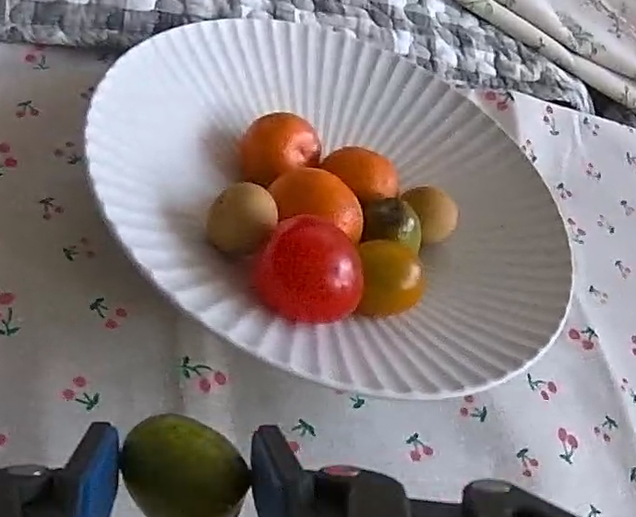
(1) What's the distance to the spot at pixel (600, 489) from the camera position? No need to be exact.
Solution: 26 centimeters
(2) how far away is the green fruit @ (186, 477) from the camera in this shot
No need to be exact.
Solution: 13 centimeters
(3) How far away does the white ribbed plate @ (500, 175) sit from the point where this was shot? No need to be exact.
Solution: 33 centimeters
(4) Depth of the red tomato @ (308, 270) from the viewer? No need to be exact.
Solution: 22 centimeters
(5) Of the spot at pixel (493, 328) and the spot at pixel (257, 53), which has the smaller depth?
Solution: the spot at pixel (493, 328)
